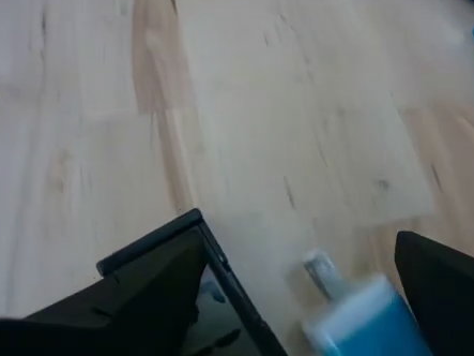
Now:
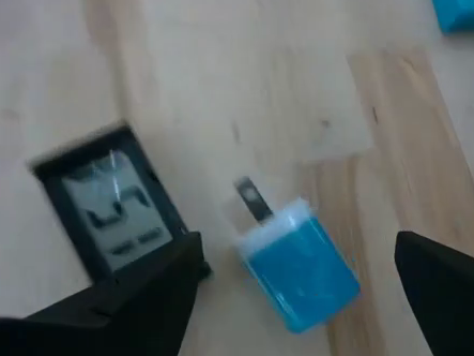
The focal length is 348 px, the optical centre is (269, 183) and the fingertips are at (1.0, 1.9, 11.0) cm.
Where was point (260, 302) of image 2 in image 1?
out of view
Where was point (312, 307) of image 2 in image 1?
out of view
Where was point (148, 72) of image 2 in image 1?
[198, 141]
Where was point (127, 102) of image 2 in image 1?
[178, 173]
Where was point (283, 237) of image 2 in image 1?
[366, 323]
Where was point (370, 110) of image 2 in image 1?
[430, 168]
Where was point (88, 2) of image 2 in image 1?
[136, 68]
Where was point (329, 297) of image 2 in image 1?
out of view
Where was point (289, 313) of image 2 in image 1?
out of view
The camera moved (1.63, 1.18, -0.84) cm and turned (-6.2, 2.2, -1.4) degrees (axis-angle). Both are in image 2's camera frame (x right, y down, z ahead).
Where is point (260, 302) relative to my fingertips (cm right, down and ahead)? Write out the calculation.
Same point in image 1: out of view, so can't triangulate
Depth by eye ≈ 12.3 cm
Right of the camera = (x − centre x) × depth / focal length = (260 − 269) × 12.3 / 348 = -0.3 cm
Down from the camera = (y − centre y) × depth / focal length = (302 − 183) × 12.3 / 348 = 4.2 cm
From the fingertips = (right, down, depth) − fingertips = (-0.3, 4.2, 12.3) − (1.0, 1.9, 11.0) = (-1.3, 2.3, 1.3) cm
Between the fingers? no
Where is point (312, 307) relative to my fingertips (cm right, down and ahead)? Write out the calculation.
Same point in image 1: out of view, so can't triangulate
Depth by eye ≈ 11.1 cm
Right of the camera = (x − centre x) × depth / focal length = (312 − 269) × 11.1 / 348 = 1.4 cm
Down from the camera = (y − centre y) × depth / focal length = (307 − 183) × 11.1 / 348 = 4.0 cm
From the fingertips = (right, down, depth) − fingertips = (1.4, 4.0, 11.1) − (1.0, 1.9, 11.0) = (0.4, 2.1, 0.1) cm
Between the fingers? no
